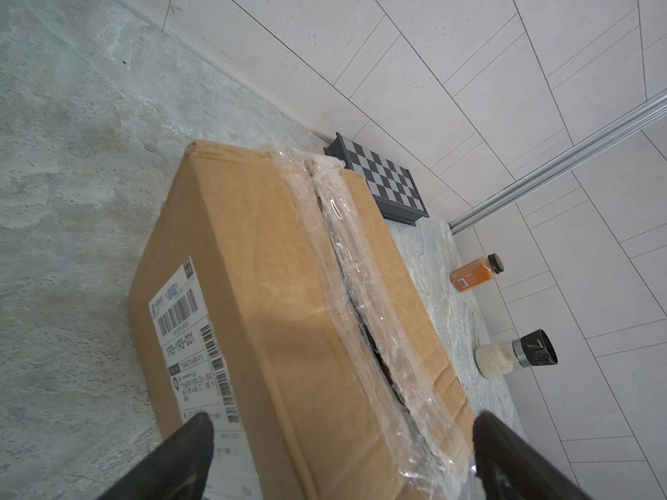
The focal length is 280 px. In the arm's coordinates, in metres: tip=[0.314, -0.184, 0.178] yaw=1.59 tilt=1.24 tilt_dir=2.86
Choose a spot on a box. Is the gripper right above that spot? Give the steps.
Box: at (235, 321)
Going straight down, the gripper lands at: (314, 434)
Offset right in the image ≈ -0.036 m
Offset up in the image ≈ 0.032 m
Image right, in the arm's axes = (cos(yaw), sin(yaw)) = (cos(1.59), sin(1.59)) = (-0.019, 1.000)
Image up, in the arm's axes = (-sin(yaw), cos(yaw)) = (-1.000, -0.019)
Move = offset right · image right + offset up · image up = -0.036 · (-0.019, 1.000) + 0.032 · (-1.000, -0.019) = (-0.031, -0.037) m
Target = tip + move = (0.314, -0.184) + (-0.031, -0.037) = (0.283, -0.221) m
Distance to move = √((-0.031)² + (-0.037)²) = 0.048 m
Lined up (within 0.02 m)? 0.048 ≥ 0.02, so no
